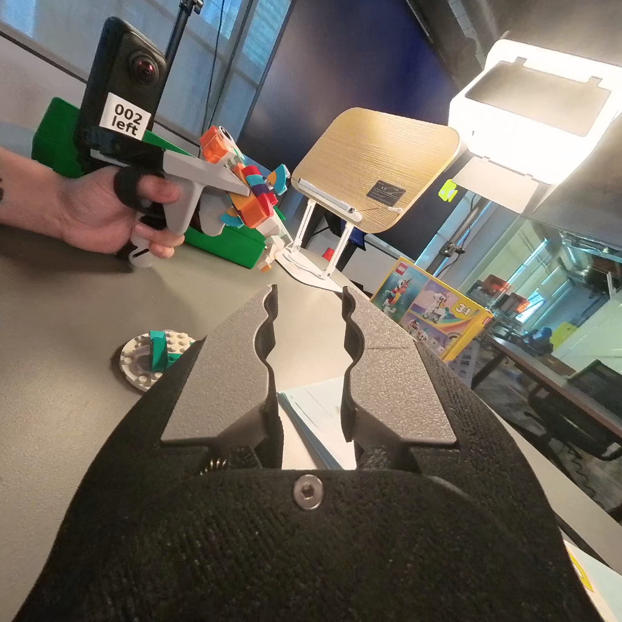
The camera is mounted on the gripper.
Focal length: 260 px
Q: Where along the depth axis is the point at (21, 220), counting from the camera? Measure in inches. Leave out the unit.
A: 8.5
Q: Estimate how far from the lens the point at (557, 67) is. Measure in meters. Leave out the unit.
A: 0.374
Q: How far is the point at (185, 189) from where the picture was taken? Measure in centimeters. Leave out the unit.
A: 19.8
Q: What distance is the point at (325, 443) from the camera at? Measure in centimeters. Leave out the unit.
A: 19.3
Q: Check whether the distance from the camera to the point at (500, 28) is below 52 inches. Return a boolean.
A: false
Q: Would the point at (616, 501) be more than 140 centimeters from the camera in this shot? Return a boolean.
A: true
